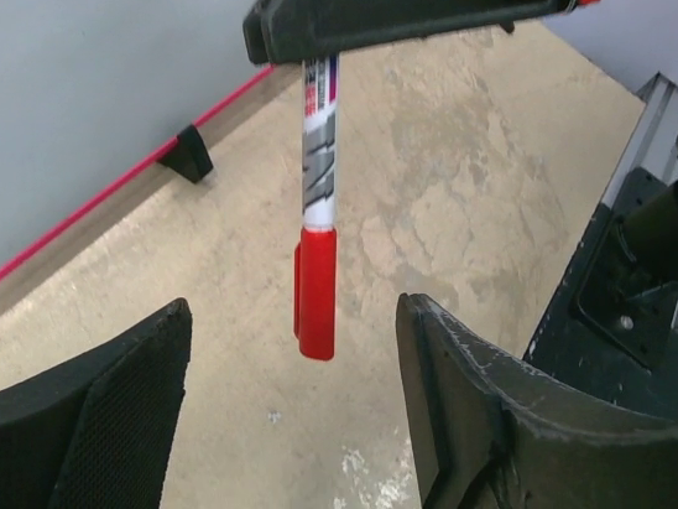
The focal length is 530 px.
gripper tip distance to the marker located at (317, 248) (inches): 0.7
